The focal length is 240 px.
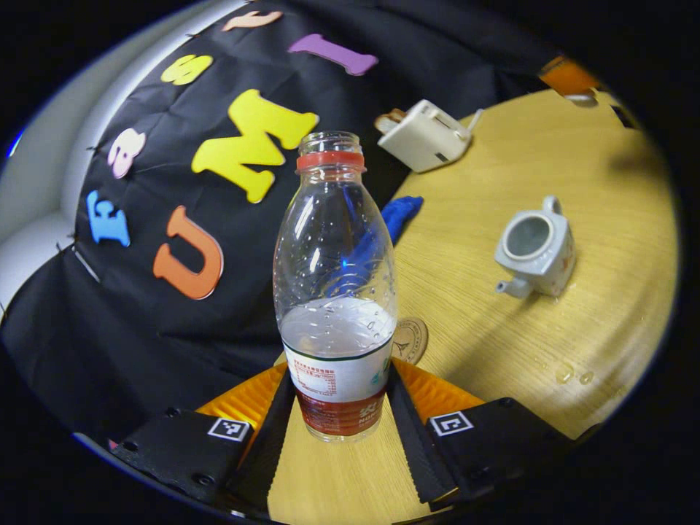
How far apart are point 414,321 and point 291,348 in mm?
233

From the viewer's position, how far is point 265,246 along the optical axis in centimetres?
62.4

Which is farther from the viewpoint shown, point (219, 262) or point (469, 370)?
point (219, 262)

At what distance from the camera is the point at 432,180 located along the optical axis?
1.739 ft

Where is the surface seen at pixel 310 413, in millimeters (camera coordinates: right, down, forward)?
(-22, 101, 109)

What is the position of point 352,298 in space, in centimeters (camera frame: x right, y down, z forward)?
(0.1, 1.7, 9.4)

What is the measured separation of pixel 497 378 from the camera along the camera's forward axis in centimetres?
15.5

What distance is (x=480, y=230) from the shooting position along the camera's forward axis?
0.969 feet

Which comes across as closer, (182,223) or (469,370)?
(469,370)

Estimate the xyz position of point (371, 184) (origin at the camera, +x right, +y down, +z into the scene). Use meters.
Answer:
(0.065, -0.262, 0.650)

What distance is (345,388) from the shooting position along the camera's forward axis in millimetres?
99

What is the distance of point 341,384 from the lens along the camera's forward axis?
9.9 centimetres

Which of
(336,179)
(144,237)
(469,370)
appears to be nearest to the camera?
(336,179)

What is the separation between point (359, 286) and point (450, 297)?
22.7cm

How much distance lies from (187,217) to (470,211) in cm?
71.3

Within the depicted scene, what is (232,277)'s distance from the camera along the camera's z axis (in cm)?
62.6

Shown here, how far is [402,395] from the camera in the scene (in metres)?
0.096

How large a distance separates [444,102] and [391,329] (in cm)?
78.6

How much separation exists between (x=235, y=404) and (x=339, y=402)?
0.174 ft

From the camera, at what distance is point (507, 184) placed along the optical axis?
27.9cm

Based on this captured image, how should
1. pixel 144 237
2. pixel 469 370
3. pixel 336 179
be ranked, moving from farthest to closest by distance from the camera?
pixel 144 237
pixel 469 370
pixel 336 179

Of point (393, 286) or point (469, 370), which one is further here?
point (469, 370)

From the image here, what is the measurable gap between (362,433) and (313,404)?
0.171 feet
